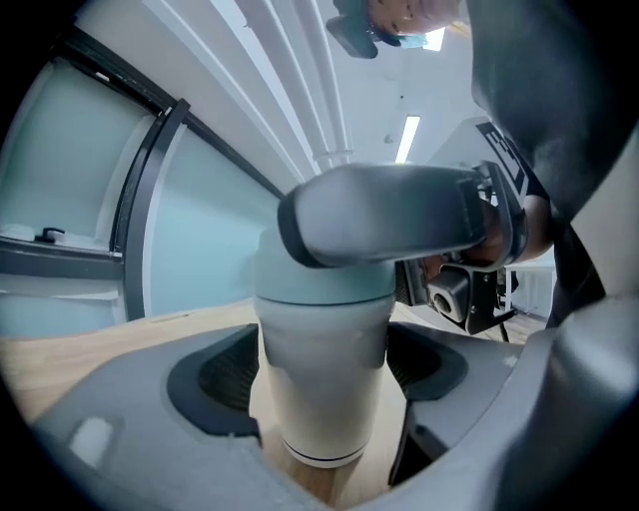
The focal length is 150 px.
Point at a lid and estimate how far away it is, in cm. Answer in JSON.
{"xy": [319, 284], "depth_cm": 5.7}
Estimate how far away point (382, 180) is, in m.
0.040
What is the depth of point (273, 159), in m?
1.148
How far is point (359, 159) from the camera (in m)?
3.081
